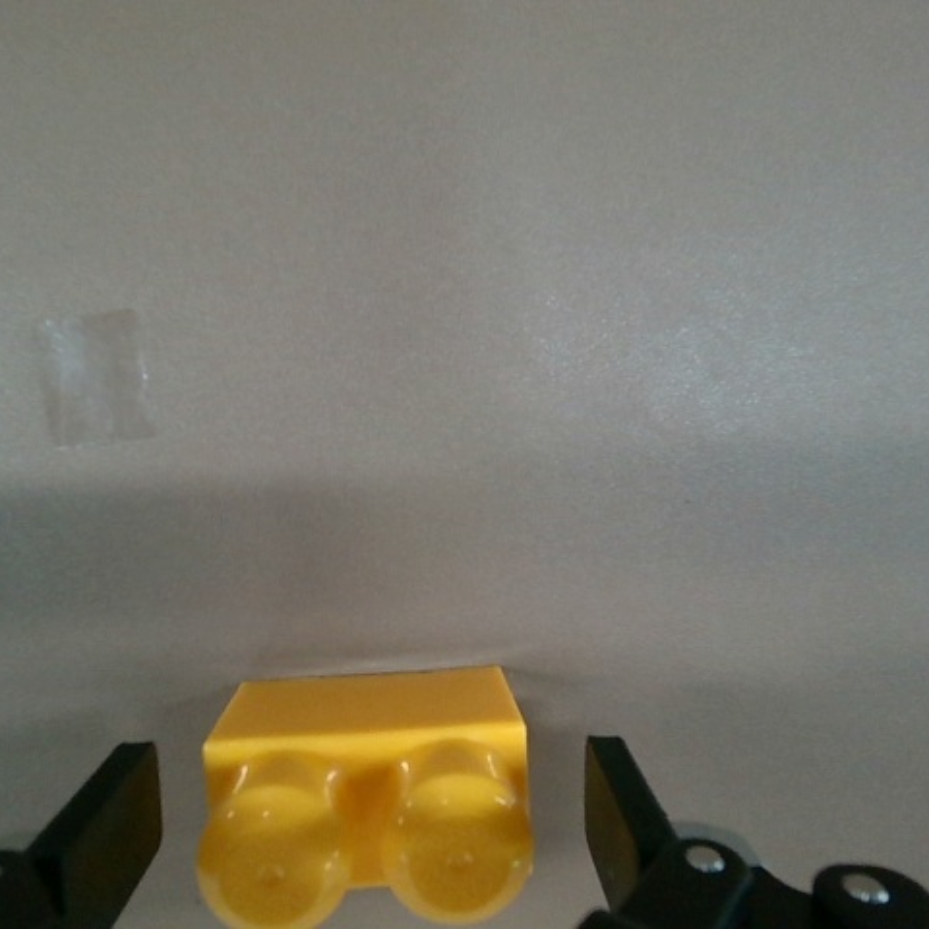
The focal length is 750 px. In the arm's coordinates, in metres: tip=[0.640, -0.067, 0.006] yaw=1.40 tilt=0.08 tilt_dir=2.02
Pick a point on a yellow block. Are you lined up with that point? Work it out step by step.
Yellow block: at (370, 798)
Where the gripper would land: (375, 756)
Error right in the picture ≈ -0.001 m
Error up in the picture ≈ 0.001 m
Picture right, in the arm's axes = (cos(yaw), sin(yaw)) = (cos(1.40), sin(1.40)) = (0.170, 0.985)
Picture up, in the arm's axes = (-sin(yaw), cos(yaw)) = (-0.985, 0.170)
Move = error right · picture right + error up · picture up = -0.001 · (0.170, 0.985) + 0.001 · (-0.985, 0.170) = (-0.001, -0.001) m
New position = tip + move = (0.640, -0.067) + (-0.001, -0.001) = (0.639, -0.068) m
Distance to move = √((-0.001)² + (-0.001)²) = 0.001 m
Lined up (within 0.02 m)? 0.001 < 0.02, so yes
